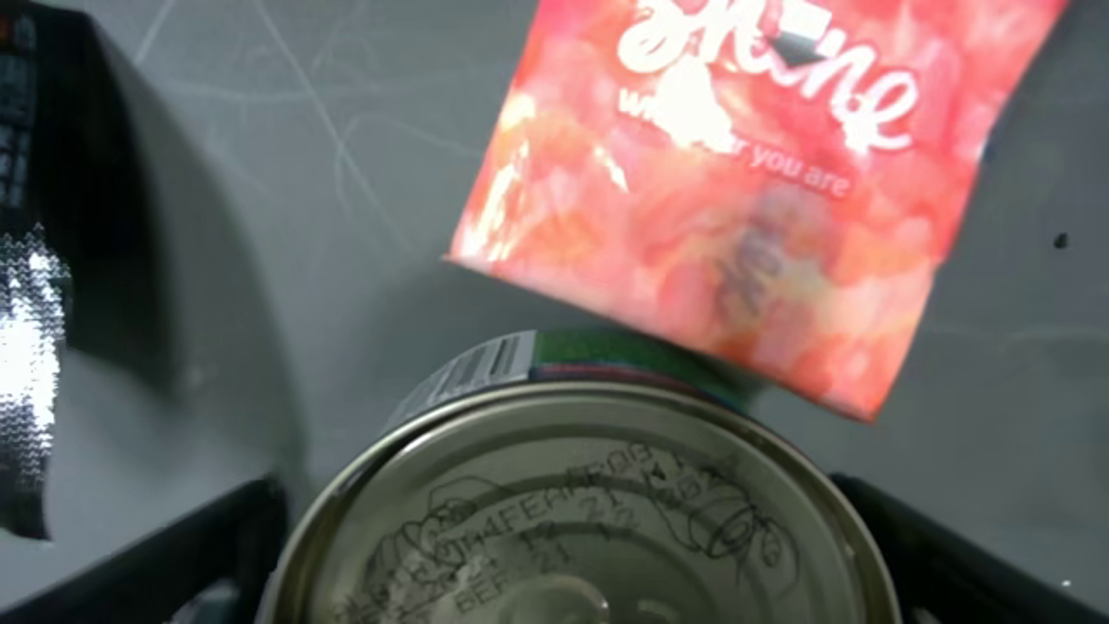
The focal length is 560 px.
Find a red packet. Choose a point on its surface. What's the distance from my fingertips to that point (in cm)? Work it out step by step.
Where the fingertips would meet: at (549, 512), depth: about 9.5 cm
Red packet: at (721, 188), depth: about 5.7 cm
Forward = object depth - fingertip depth = 5.7 - 9.5 = -3.8 cm
Right of the fingertips: about 1.8 cm
Down from the fingertips: about -4.7 cm
Straight-line distance = sqrt(forward^2 + right^2 + down^2) = sqrt((-3.8)^2 + 1.8^2 + (-4.7)^2) = 6.3 cm
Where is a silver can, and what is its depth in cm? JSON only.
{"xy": [576, 496], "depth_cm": 6.5}
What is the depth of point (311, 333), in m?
0.10
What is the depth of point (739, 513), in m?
0.07
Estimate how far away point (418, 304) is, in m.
0.10
